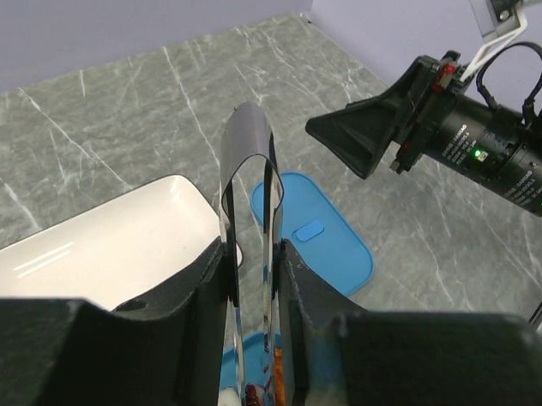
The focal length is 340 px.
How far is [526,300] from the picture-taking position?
1.475 feet

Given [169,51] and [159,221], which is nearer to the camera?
[159,221]

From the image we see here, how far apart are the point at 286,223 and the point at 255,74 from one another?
31.3 centimetres

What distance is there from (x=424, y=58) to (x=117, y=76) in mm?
491

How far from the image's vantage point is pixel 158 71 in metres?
0.57

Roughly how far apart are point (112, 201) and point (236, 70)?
345 millimetres

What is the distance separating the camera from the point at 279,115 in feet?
1.85

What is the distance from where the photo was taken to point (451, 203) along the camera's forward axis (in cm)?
52.1

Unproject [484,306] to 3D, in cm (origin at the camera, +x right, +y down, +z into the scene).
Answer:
(27.9, 13.5, 43.4)

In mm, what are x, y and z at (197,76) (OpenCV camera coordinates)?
(-127, -219, 580)

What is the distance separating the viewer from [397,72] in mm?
690

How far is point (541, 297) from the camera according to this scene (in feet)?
1.50

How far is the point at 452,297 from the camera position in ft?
1.42

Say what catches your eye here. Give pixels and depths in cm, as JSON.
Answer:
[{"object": "white plate", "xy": [108, 246], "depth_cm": 37.7}]

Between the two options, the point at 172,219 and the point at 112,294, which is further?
the point at 172,219

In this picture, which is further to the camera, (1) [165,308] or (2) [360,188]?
(2) [360,188]

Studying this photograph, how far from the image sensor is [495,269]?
1.535ft

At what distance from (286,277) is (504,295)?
47.6 cm
